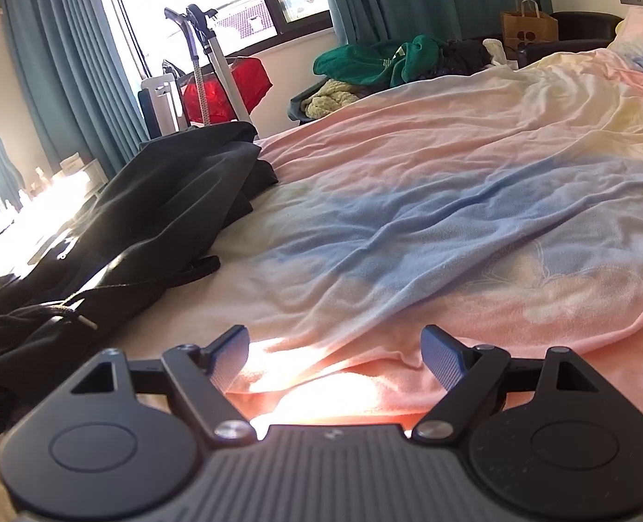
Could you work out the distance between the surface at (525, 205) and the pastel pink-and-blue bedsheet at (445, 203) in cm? 8.1 centimeters
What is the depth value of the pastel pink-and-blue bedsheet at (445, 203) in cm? 32.3 centimeters
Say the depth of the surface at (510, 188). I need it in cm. 30.2 centimeters
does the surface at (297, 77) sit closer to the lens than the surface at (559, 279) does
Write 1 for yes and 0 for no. 0
